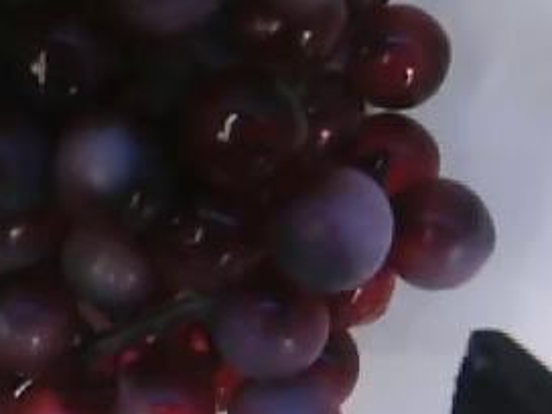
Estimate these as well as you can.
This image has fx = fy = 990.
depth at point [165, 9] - 137 millimetres
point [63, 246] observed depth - 165 millimetres
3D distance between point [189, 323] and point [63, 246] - 28 millimetres
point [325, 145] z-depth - 159 millimetres
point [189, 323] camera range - 178 millimetres
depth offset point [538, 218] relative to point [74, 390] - 35 millimetres
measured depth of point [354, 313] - 174 millimetres
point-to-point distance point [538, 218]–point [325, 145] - 65 millimetres
